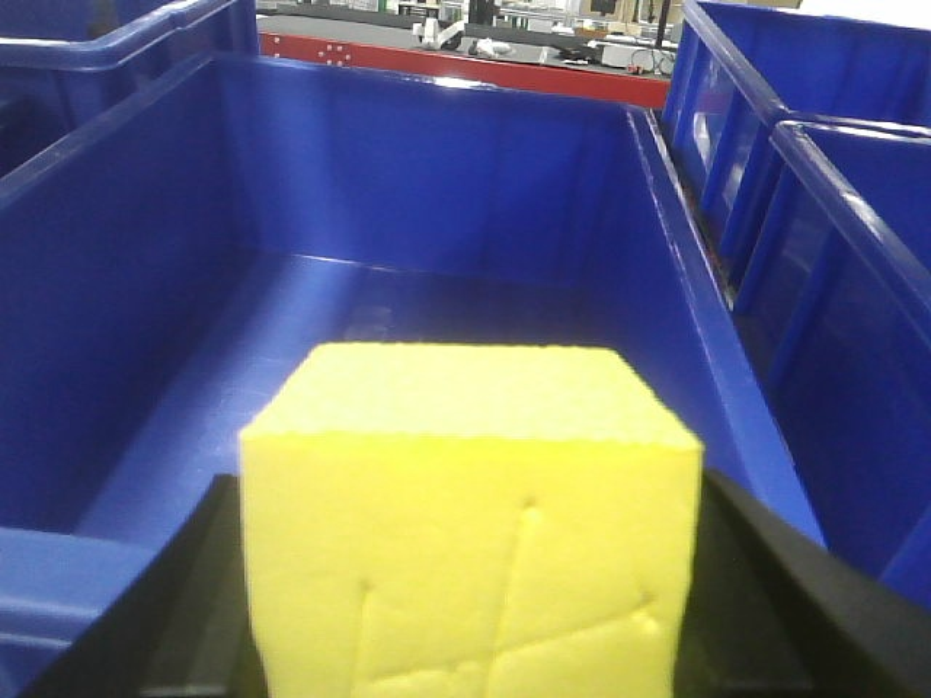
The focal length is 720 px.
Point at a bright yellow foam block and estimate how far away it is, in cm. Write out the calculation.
Pixel: (466, 509)
Edges: (242, 519), (697, 519)
Span in the image = 697 - 242 = 455 px
Real span ≈ 5.0 cm
Depth = focal length · real span / span in the image = 720 · 5.0 / 455 = 7.9 cm
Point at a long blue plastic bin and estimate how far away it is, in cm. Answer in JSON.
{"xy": [438, 291], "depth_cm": 62.9}
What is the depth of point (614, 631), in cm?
8.1
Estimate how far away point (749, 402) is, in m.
0.276
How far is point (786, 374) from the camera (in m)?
0.515
